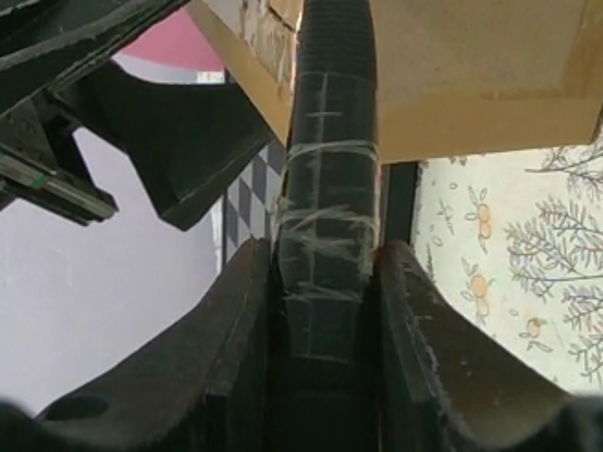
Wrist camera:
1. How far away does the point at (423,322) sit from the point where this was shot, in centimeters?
About 9.9 centimeters.
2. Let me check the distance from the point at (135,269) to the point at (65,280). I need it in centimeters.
About 7.9 centimeters.
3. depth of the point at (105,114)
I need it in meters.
About 0.355 meters.
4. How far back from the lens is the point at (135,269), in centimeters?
About 94.9 centimeters.
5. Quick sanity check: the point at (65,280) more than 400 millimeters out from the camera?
Yes.
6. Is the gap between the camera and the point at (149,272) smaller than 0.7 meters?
No.
